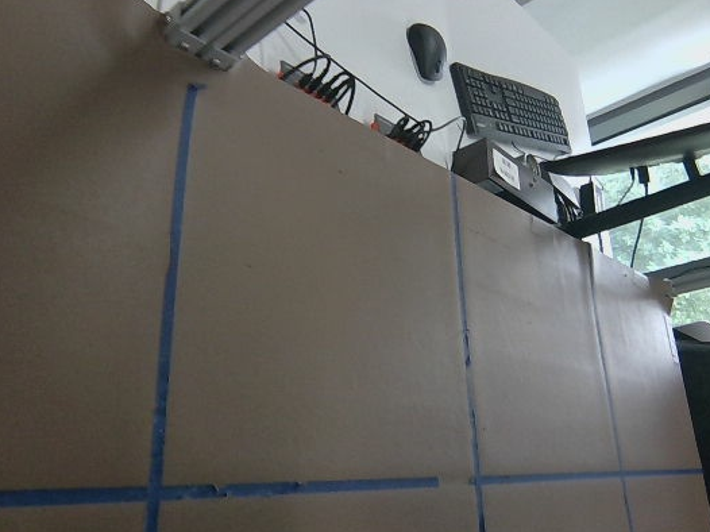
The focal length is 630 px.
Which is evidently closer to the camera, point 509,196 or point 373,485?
point 373,485

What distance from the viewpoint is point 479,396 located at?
2.478 feet

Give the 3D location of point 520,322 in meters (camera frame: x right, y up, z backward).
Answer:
(0.232, -0.079, -0.876)

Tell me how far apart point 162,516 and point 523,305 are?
59.8 cm

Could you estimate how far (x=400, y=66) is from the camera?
1027 mm

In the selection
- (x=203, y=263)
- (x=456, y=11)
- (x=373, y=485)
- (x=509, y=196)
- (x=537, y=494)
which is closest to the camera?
(x=203, y=263)

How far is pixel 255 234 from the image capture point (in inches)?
22.35

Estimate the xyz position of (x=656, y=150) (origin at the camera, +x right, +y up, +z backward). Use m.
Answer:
(0.472, 0.181, -0.959)

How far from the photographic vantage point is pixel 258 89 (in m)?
0.620

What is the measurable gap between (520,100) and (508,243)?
52.1cm

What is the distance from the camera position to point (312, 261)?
2.005ft

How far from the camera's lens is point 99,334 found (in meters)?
0.443

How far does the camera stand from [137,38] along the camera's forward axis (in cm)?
53.1

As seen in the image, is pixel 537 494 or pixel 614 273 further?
pixel 614 273

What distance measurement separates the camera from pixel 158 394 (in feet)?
1.520

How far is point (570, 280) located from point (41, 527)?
86.0cm

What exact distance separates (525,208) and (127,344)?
80.5 centimetres

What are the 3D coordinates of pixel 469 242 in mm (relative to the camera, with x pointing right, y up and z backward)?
(152, 32, -832)

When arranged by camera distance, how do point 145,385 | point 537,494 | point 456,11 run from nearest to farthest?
point 145,385 → point 537,494 → point 456,11

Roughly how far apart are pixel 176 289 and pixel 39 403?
0.420ft

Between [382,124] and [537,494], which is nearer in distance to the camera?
[537,494]

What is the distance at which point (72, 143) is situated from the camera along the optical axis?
46.5 cm

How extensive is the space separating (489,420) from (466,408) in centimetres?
4.7
